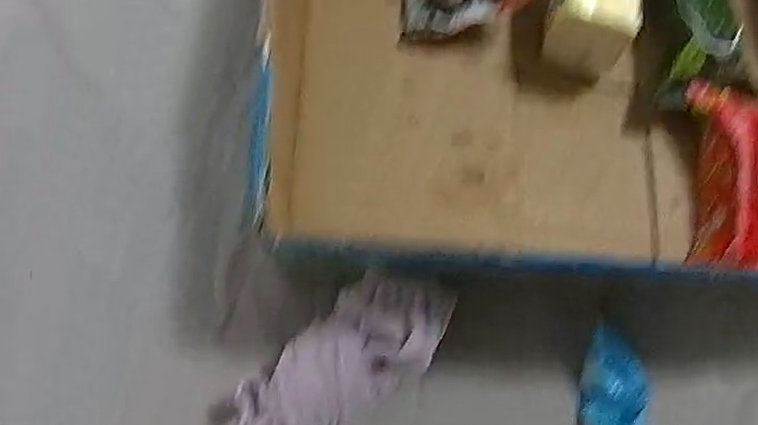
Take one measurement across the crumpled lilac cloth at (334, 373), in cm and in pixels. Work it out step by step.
Actual span ≈ 4.6 cm
Edge pixels: (298, 333), (367, 409)
Apparent span = √((367 - 298)² + (409 - 333)²) = 103 px
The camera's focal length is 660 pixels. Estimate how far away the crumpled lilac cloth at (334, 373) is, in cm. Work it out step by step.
Depth = focal length × actual span / apparent span = 660 × 4.6 / 103 = 29.5 cm
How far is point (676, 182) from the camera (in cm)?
31.9
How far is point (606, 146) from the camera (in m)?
0.325
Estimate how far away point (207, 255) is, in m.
0.319
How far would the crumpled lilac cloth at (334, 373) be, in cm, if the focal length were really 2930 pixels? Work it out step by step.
Depth = focal length × actual span / apparent span = 2930 × 4.6 / 103 = 130.9 cm
